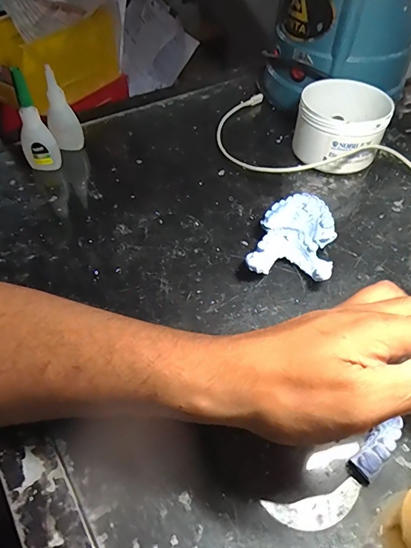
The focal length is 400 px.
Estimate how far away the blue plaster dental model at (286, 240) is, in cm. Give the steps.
Endpoints: (245, 262), (332, 262)
Physical span ≈ 7.6 cm
Apparent span = 332 − 245 = 87 px
Depth = focal length × physical span ÷ apparent span = 400 × 7.6 ÷ 87 = 34.9 cm
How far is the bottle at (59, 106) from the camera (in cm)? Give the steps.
Endpoints: (45, 71), (84, 146)
Physical span ≈ 8.9 cm
Apparent span = √((84 − 45)² + (146 − 71)²) = 85 px
Depth = focal length × physical span ÷ apparent span = 400 × 8.9 ÷ 85 = 41.9 cm
